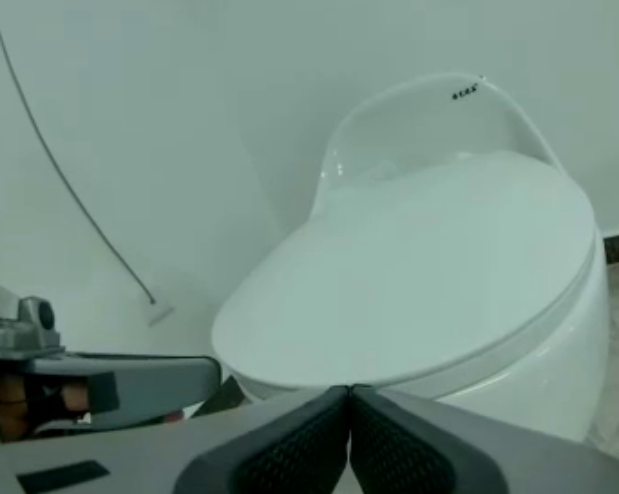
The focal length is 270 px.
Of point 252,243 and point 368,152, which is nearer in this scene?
point 368,152

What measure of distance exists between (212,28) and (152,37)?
264 mm

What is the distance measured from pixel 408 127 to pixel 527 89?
413 millimetres

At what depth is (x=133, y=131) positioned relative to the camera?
0.72 metres

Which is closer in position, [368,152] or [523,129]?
[523,129]

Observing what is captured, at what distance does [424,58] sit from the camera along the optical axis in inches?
24.45

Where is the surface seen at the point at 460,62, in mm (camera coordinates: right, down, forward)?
(387, -500, 575)

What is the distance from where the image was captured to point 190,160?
86.5cm

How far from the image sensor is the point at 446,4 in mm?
527

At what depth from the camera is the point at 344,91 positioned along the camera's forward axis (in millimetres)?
778

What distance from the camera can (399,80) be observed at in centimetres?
68.1

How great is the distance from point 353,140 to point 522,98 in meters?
0.49

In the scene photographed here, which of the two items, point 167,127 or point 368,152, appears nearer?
point 368,152

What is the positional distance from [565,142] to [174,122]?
1.17 m

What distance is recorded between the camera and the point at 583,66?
0.40 metres

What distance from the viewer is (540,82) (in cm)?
48.3

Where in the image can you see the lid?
[417,266]

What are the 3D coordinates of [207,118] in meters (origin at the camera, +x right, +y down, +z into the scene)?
(-0.382, -0.463, 0.937)
